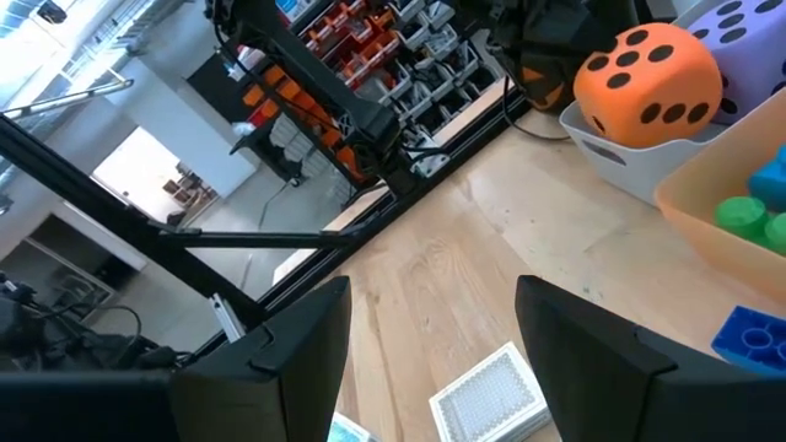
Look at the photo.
Report the blue brick near (x=749, y=343)'s offset above or below the gripper's aim line in the gripper's own frame.
Jog 9.1cm down.
If you want to line up with the blue brick near (x=749, y=343), is it a left or a right move?
Right for the blue brick near (x=749, y=343).
what's the forward distance to the blue brick near (x=749, y=343) from the fingertips along the tool axis
The blue brick near (x=749, y=343): 9.5cm.
